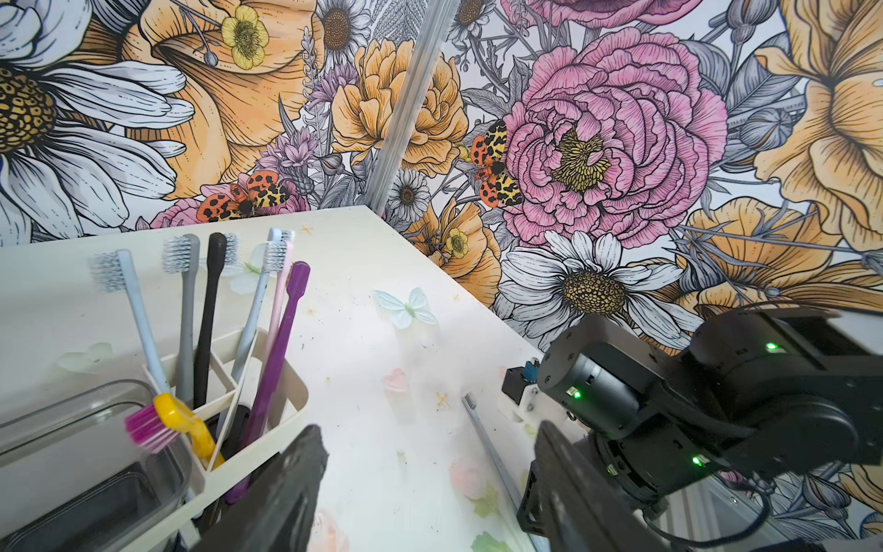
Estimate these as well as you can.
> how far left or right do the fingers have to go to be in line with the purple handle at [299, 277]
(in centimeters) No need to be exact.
Approximately 9 centimeters to the left.
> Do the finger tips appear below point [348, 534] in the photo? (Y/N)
N.
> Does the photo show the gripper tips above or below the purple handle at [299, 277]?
In the photo, the gripper tips are below the purple handle at [299, 277].
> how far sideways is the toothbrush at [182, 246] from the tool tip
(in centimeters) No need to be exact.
14 centimeters to the left to line up with the toothbrush at [182, 246].
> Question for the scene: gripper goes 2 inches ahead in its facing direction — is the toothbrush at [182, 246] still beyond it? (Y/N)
Y
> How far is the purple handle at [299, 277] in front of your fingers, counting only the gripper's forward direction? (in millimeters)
132 millimeters from the fingertips.
